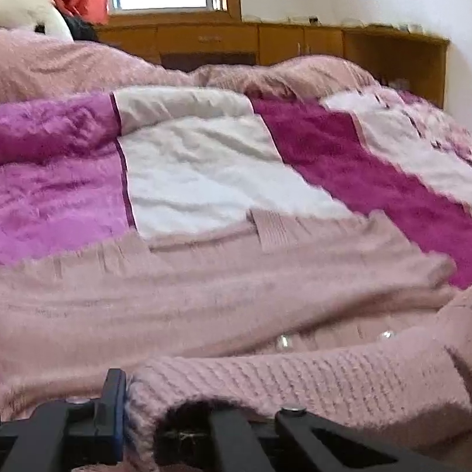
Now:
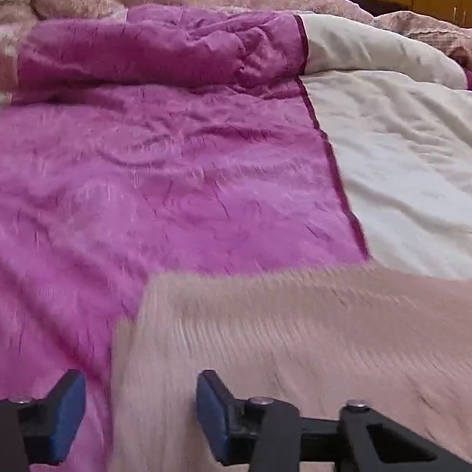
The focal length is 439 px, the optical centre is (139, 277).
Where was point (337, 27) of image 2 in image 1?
[141, 95]
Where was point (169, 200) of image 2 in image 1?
[18, 228]
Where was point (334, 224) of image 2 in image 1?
[117, 222]
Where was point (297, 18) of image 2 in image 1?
[111, 95]
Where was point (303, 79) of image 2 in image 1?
[120, 139]
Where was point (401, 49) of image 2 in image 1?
[193, 99]
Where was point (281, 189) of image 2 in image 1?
[87, 211]
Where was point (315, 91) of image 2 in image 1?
[127, 146]
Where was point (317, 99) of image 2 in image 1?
[128, 151]
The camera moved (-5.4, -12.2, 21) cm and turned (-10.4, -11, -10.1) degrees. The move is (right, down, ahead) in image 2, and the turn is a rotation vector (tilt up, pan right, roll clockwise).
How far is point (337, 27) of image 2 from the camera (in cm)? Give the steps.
Same point in image 1: (141, 95)
Lens distortion: too large to triangulate
Depth by eye ≈ 49.4 cm
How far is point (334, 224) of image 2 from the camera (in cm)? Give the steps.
Same point in image 1: (117, 222)
Lens distortion: too large to triangulate
Depth by eye ≈ 31.3 cm
